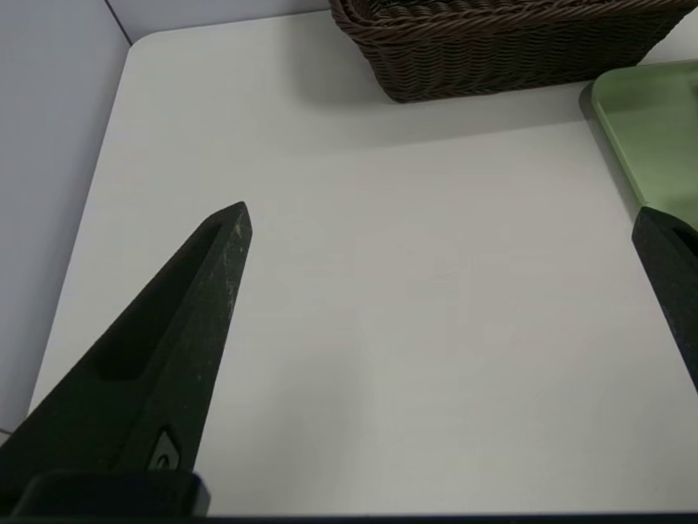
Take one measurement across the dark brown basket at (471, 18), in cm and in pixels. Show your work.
Physical size ~ 26.4 cm
Opposite edges: (336, 23), (676, 23)
Size in the image = 676 - 336 = 340 px
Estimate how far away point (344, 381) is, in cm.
32.3
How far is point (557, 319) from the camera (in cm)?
33.7
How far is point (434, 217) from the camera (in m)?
0.388
